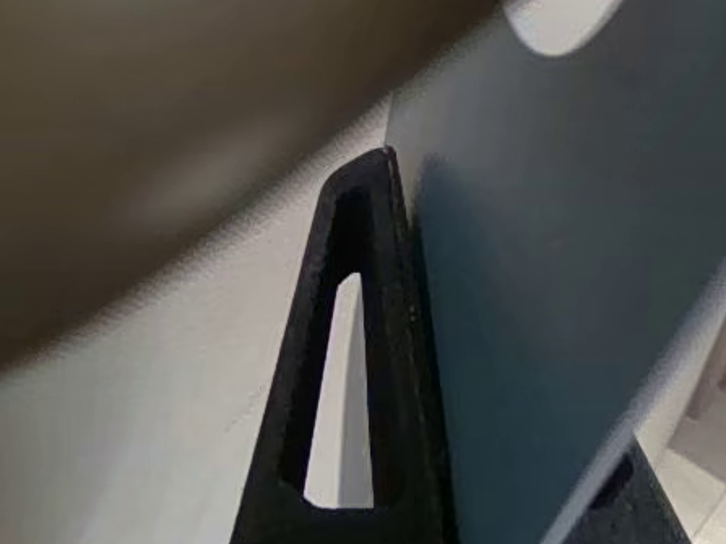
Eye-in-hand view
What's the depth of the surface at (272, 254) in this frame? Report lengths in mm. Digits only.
221

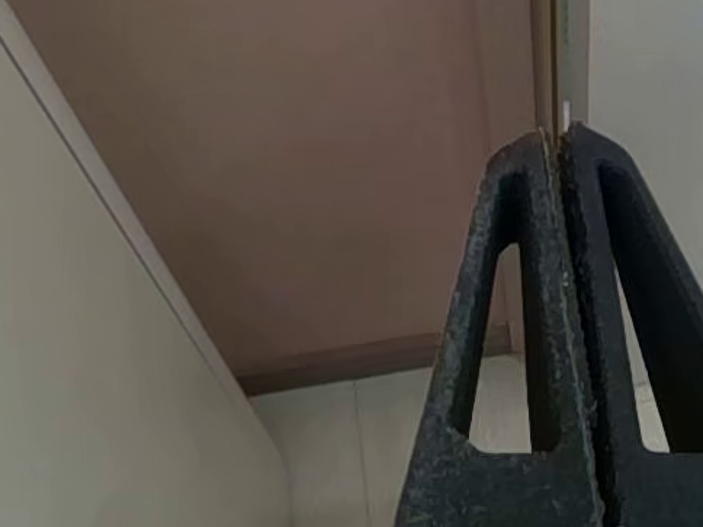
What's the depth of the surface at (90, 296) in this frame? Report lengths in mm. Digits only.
530

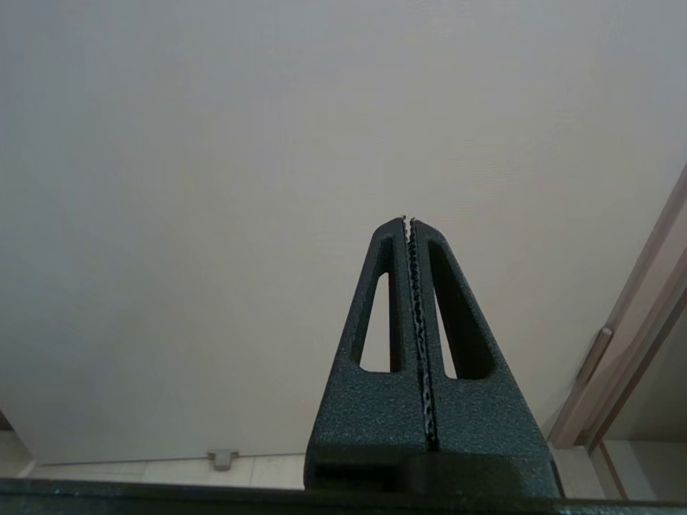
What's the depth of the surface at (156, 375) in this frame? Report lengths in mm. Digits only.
686

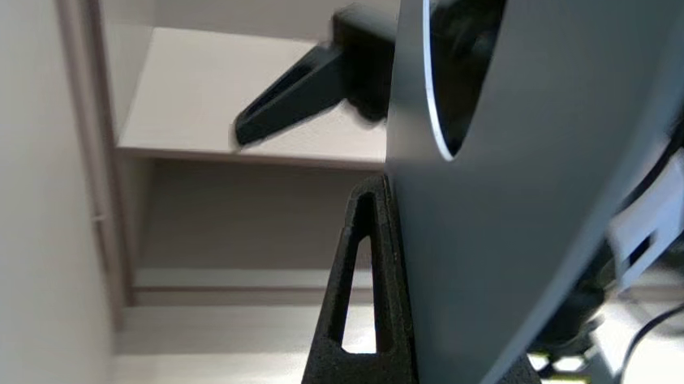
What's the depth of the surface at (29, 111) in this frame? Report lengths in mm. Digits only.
525

